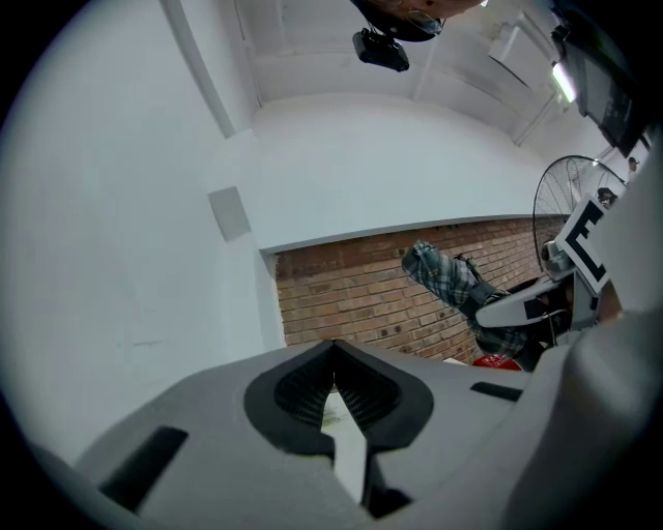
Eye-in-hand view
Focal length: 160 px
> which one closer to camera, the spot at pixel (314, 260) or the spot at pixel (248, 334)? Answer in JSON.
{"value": "spot at pixel (248, 334)"}
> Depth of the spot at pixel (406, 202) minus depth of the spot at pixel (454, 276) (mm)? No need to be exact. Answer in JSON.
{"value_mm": 616}
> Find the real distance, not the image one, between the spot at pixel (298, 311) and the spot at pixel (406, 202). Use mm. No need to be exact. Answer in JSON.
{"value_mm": 834}
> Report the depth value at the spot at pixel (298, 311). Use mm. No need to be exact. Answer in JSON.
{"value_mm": 793}
